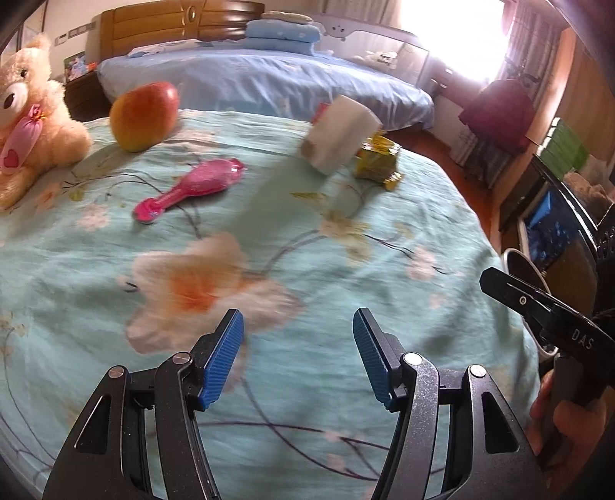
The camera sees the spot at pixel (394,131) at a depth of 1.037 m.
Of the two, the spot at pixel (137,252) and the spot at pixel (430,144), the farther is the spot at pixel (430,144).
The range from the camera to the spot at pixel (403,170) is 0.280 m.
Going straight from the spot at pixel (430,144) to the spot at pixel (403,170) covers 2.276 m.
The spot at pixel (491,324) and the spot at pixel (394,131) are 1.171 m apart.
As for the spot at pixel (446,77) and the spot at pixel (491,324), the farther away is the spot at pixel (446,77).
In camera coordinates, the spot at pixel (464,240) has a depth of 0.214 m.
